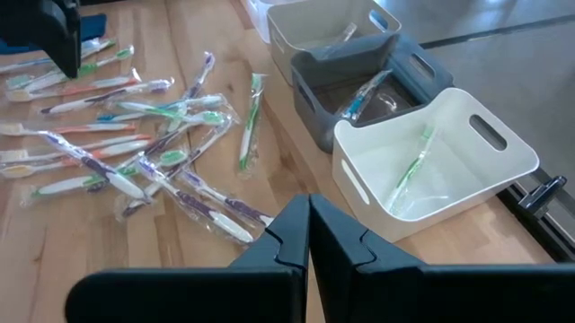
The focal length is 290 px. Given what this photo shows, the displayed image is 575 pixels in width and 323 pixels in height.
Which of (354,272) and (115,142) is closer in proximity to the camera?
(354,272)

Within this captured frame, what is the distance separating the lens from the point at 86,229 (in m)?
0.33

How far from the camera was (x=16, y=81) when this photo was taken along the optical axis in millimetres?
479

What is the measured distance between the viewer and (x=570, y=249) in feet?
1.04

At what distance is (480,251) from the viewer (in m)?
0.33

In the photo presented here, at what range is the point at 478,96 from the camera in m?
1.72

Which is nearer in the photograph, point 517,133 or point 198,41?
point 198,41

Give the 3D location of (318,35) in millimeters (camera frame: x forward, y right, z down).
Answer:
(560, 63, -237)

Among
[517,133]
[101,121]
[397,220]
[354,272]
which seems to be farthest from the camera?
[517,133]

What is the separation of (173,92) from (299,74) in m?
0.21

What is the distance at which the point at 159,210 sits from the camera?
35.0 cm

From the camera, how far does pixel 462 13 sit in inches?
91.48

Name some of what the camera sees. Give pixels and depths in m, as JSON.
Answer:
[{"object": "white bin", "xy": [431, 161], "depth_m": 0.398}]

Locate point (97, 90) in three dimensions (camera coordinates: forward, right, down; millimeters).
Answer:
(474, -309, -112)

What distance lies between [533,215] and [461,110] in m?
0.15

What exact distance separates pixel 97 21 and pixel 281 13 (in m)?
0.40

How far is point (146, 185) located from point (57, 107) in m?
0.22

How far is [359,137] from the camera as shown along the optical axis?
14.63 inches
